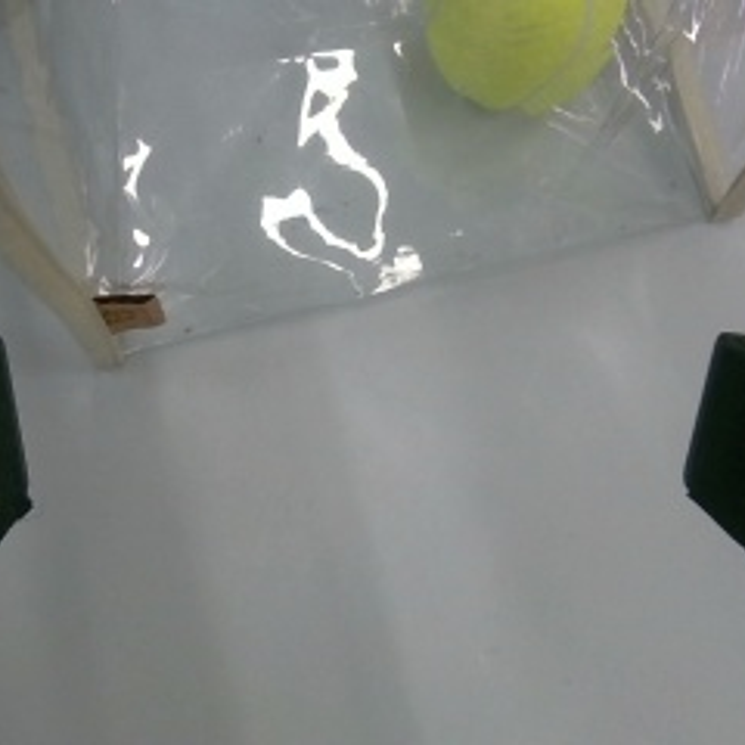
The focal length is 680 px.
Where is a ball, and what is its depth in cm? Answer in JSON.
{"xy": [529, 45], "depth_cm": 23.3}
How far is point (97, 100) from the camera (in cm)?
26.0
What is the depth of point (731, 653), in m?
0.236
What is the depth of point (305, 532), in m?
0.237
